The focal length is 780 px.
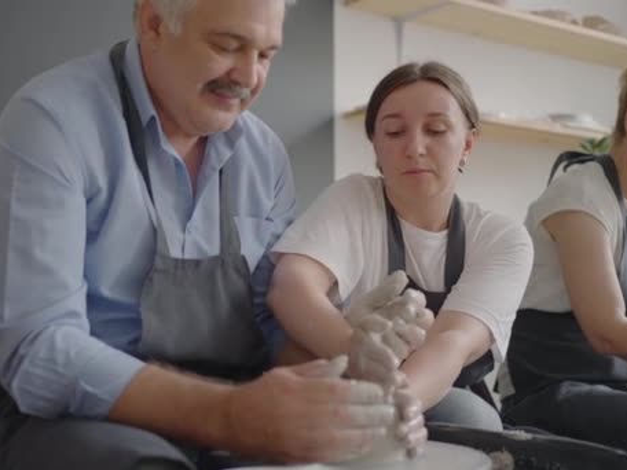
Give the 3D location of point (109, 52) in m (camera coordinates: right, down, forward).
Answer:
(-0.32, -0.28, 1.20)

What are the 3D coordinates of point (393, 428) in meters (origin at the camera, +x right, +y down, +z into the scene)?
(0.09, 0.21, 0.86)

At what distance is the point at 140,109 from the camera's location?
1136 millimetres

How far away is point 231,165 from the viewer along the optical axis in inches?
49.9

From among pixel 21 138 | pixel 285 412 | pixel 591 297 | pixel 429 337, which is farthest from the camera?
pixel 591 297

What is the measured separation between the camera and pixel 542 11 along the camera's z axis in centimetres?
265

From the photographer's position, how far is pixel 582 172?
1574mm

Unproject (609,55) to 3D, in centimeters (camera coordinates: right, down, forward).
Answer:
(111, -67, 296)

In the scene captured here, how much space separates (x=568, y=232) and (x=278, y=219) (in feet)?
1.86

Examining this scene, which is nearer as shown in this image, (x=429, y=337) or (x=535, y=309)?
(x=429, y=337)

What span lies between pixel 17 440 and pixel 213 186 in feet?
1.61

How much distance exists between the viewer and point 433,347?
1109mm

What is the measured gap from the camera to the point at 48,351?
89cm

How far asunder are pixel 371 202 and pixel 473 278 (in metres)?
0.23

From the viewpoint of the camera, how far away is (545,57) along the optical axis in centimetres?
296

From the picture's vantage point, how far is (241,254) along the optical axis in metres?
1.21

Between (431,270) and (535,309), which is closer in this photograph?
(431,270)

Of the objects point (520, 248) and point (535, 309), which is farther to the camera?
point (535, 309)

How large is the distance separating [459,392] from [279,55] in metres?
1.27

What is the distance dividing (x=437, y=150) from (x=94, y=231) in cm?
56

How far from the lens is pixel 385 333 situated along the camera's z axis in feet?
3.00

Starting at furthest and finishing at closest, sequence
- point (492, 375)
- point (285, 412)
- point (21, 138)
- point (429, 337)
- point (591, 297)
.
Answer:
point (492, 375)
point (591, 297)
point (429, 337)
point (21, 138)
point (285, 412)

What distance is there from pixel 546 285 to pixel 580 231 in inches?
5.7
